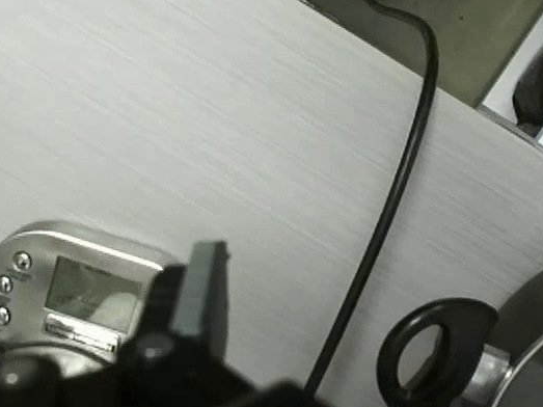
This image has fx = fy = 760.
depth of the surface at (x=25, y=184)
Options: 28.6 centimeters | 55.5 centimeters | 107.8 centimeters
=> 55.5 centimeters
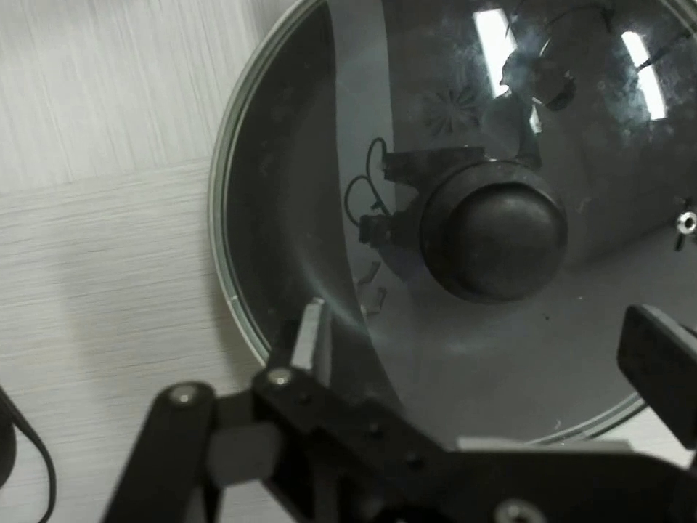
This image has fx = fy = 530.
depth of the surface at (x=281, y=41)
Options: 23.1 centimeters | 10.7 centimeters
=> 23.1 centimeters
